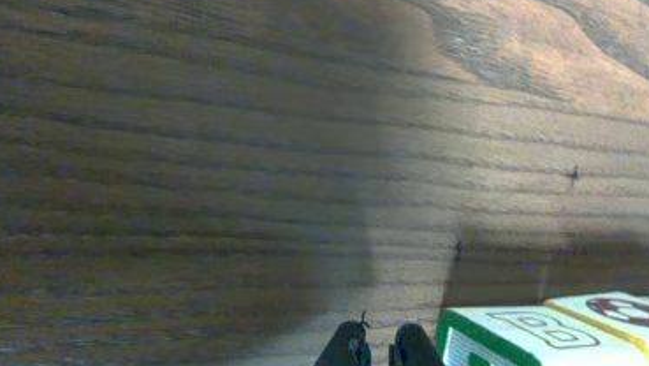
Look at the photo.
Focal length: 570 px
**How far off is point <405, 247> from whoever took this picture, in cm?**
11.5

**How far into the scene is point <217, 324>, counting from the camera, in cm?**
9.9

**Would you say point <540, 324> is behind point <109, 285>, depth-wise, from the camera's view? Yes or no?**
Yes.

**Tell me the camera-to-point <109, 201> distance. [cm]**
8.8

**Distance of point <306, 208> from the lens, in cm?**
10.3

